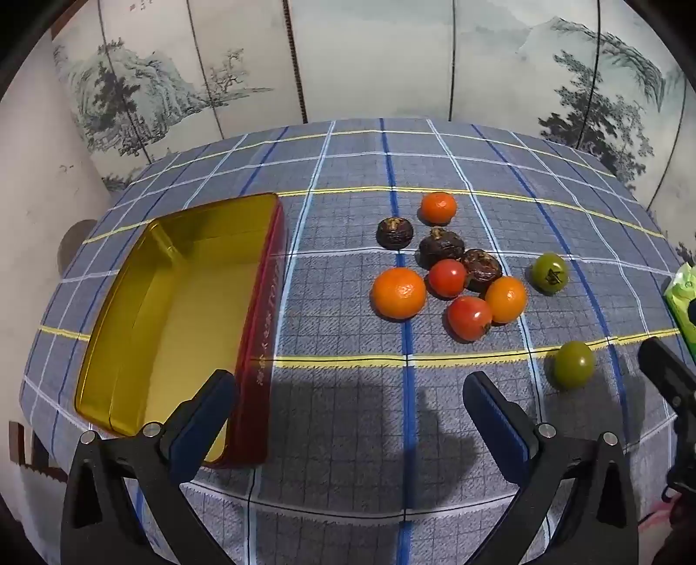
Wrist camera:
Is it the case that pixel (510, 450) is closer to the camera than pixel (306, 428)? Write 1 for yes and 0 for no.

1

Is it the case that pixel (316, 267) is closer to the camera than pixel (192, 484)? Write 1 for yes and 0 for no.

0

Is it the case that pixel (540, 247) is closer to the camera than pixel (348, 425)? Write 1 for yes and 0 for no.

0

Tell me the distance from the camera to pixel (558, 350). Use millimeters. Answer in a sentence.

It's about 171 millimetres away.

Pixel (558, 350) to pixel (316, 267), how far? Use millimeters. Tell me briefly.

Around 231 millimetres, point to point.

